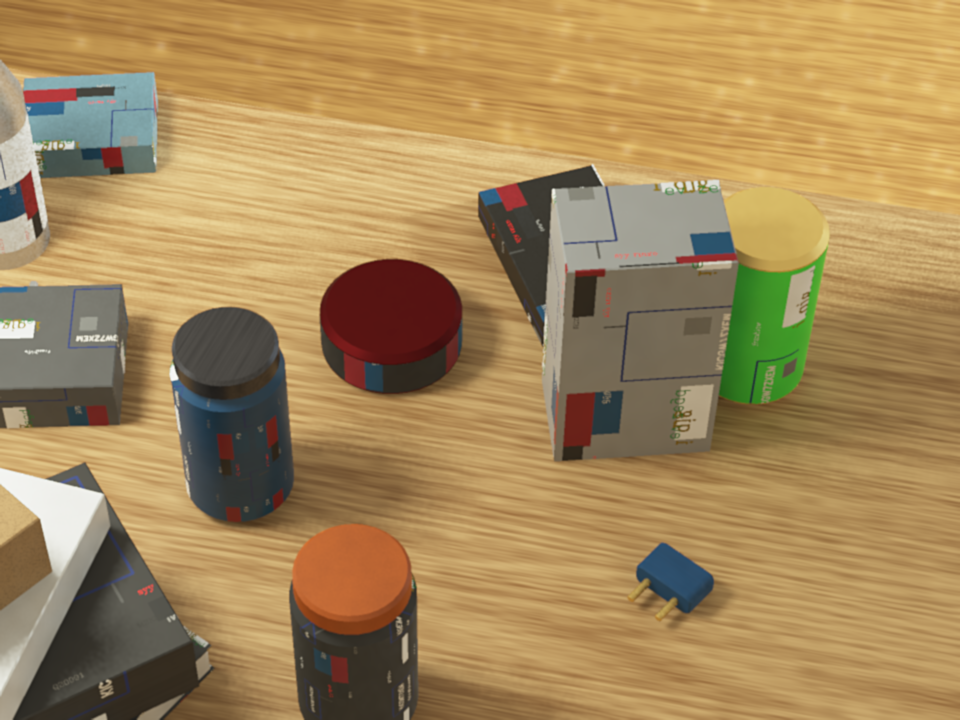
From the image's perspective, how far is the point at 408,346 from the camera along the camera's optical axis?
1.246 m

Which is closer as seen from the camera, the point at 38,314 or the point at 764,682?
the point at 764,682

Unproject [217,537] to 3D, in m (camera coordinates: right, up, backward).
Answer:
(-0.147, -0.099, -1.197)

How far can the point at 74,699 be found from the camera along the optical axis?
1.022 m

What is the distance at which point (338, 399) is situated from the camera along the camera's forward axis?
4.149 ft

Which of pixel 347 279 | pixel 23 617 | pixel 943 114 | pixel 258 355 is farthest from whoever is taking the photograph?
pixel 943 114

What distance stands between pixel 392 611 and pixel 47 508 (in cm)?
18.0

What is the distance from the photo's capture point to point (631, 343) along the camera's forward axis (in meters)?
1.164

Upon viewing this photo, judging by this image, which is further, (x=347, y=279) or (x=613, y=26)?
(x=613, y=26)

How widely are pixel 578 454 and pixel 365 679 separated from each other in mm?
233

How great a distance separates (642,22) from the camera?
9.024ft

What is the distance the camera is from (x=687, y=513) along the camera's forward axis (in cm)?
121.3

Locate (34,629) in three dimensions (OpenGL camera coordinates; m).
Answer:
(-0.210, -0.127, -1.012)

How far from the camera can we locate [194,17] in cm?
274.4

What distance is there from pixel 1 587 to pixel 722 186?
583 mm

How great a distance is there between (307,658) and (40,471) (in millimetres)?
251

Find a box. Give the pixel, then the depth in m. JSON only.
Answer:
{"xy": [636, 318], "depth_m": 1.149}

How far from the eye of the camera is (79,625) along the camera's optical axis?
1.046m
